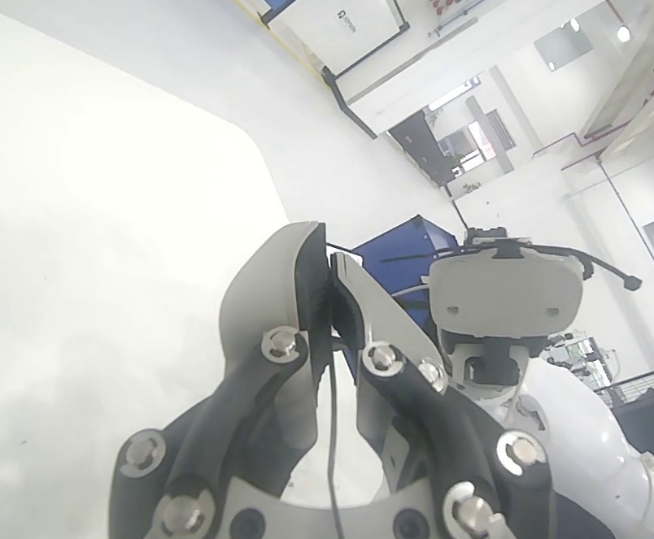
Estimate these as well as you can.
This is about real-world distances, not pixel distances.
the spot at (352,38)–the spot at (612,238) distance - 4.81 metres
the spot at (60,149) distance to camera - 0.33 metres
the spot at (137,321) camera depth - 0.33 metres
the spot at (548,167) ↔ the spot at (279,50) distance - 4.87 metres
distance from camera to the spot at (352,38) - 4.05 metres
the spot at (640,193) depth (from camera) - 5.59 metres
